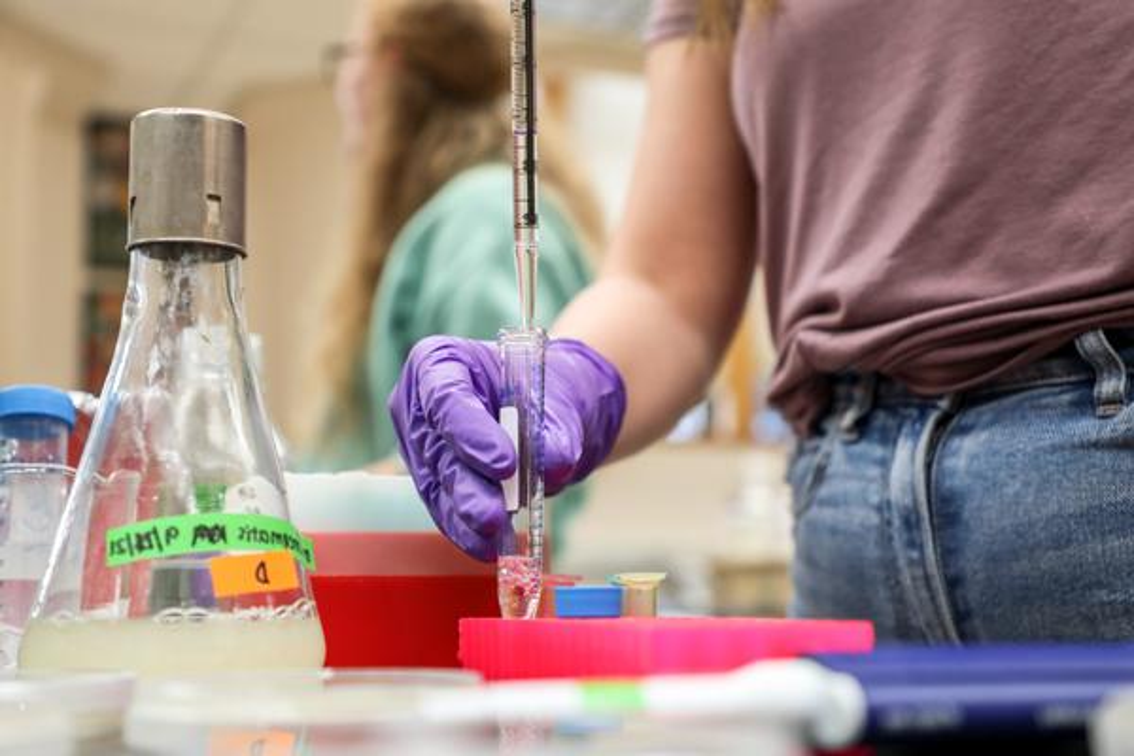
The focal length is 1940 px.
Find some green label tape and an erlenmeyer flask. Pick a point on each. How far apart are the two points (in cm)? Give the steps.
Green label tape: pixel (206, 537), depth ≈ 59.6 cm
Erlenmeyer flask: pixel (178, 446), depth ≈ 62.2 cm
Difference in the image plane ≈ 3.0 cm
Depth difference = 62.2 - 59.6 = 2.6 cm
Straight-line distance = √(difference in the image plane² + depth difference²) = √(3.0² + 2.6²) = 4.0 cm
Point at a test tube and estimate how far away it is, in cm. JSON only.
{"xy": [528, 473], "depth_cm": 71.7}
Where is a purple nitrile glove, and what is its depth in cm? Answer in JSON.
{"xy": [477, 437], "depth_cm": 71.3}
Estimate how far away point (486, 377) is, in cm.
78.2
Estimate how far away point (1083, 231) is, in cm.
83.5
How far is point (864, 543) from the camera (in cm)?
90.8
